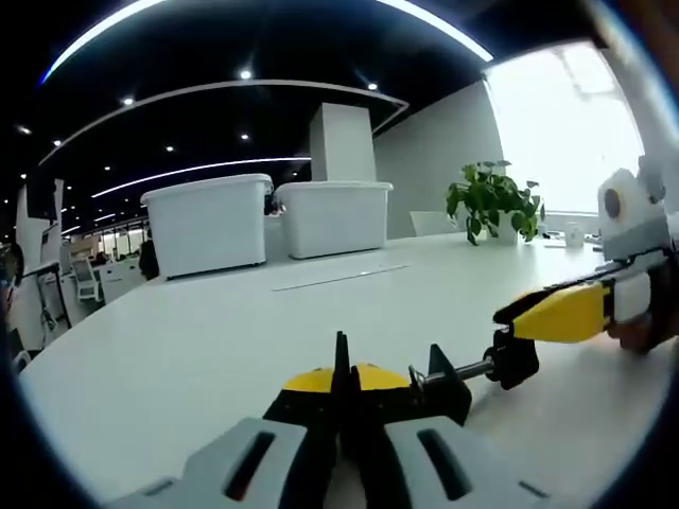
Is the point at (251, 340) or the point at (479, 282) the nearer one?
point at (251, 340)
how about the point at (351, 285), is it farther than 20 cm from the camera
Yes.
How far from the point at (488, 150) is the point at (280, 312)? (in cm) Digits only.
276.0
